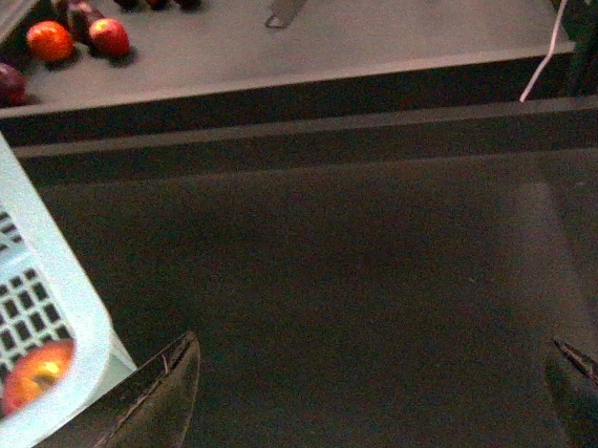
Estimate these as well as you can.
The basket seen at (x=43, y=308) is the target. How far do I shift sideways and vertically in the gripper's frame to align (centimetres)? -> 28.2 cm left / 16.6 cm down
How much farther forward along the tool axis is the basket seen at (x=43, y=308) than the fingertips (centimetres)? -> 23.4 cm
